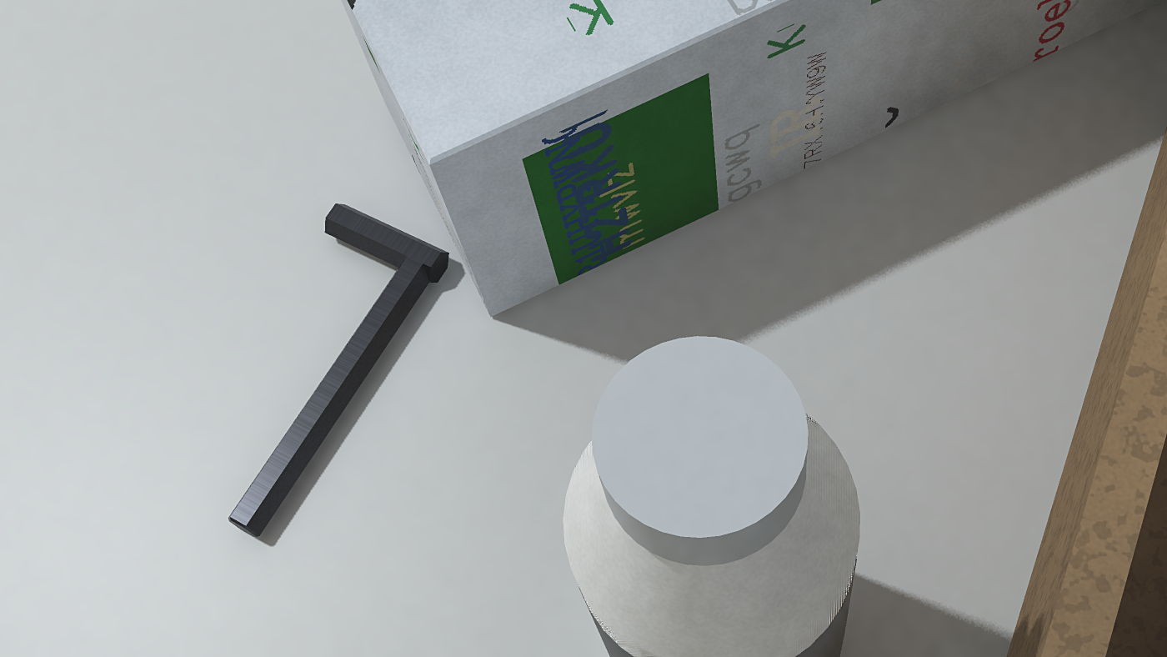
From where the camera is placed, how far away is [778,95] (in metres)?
0.317

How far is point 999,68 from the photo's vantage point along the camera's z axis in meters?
0.350

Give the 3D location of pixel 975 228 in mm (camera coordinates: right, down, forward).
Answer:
(93, -24, 338)

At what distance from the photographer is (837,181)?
34.8 cm

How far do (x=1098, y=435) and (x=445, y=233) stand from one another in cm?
16.8

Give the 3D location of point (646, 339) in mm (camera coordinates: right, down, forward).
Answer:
(15, 3, 335)

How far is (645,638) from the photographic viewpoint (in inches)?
8.67

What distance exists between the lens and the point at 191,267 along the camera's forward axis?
0.360m

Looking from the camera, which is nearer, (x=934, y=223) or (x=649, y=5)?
(x=649, y=5)

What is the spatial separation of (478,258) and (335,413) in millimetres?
51

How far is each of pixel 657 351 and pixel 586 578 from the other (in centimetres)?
4.2

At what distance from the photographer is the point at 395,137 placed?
370mm

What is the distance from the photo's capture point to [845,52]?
12.38 inches

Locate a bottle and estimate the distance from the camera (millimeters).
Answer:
[711,511], 193 millimeters

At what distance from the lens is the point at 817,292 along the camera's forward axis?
0.336 metres

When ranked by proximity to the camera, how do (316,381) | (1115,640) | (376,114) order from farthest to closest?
(376,114), (316,381), (1115,640)

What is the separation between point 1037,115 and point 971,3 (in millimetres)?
43

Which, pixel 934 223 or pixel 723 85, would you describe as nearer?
pixel 723 85
